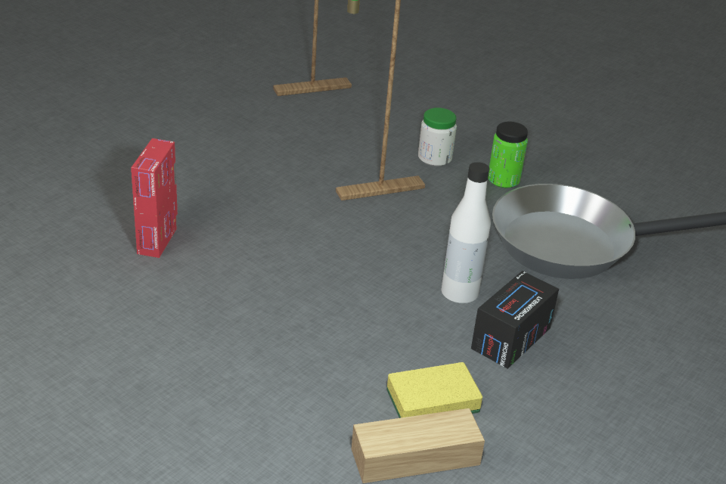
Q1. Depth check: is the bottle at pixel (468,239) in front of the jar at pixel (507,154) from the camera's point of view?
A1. Yes.

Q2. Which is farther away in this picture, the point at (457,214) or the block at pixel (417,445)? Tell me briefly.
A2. Looks like the point at (457,214).

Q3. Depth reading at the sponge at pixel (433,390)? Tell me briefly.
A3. Roughly 1.46 metres.

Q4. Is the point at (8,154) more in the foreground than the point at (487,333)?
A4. No.

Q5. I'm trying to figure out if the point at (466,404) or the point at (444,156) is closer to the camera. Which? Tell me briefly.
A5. The nearer one is the point at (466,404).

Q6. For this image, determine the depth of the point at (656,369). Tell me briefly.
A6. Looks like 1.57 metres.

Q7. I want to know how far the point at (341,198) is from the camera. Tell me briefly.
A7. Its depth is about 1.87 metres.

